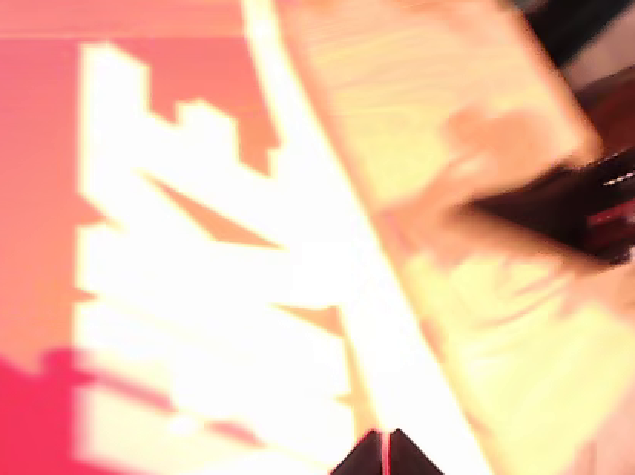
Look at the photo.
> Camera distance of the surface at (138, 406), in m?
0.252 m
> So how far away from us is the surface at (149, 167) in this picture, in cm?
29.6 cm
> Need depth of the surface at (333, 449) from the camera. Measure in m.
0.290 m
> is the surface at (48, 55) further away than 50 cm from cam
nope
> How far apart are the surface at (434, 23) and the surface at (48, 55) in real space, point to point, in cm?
41.9 cm
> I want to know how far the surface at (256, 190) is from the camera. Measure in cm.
32.2 cm
